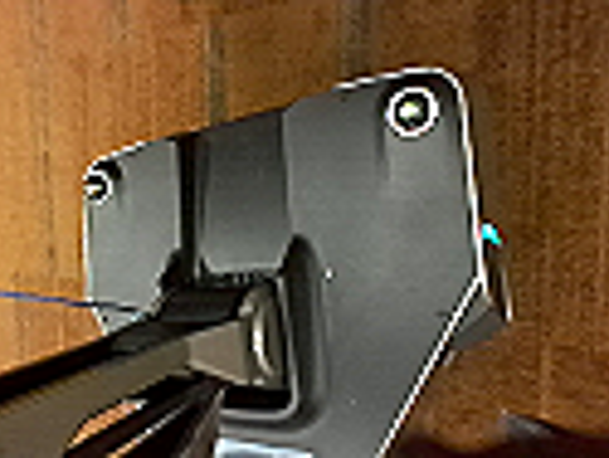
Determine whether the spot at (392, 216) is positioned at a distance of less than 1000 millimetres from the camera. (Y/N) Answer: Y.
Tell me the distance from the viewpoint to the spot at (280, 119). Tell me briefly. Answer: Roughly 637 millimetres from the viewpoint.
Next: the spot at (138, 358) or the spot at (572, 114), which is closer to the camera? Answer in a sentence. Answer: The spot at (138, 358) is in front.
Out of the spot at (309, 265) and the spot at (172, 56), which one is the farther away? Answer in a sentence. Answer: The spot at (172, 56) sits farther back.
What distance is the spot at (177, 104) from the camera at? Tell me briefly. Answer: Around 1005 millimetres.
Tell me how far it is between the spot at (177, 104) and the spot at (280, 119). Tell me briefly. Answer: About 467 millimetres apart.
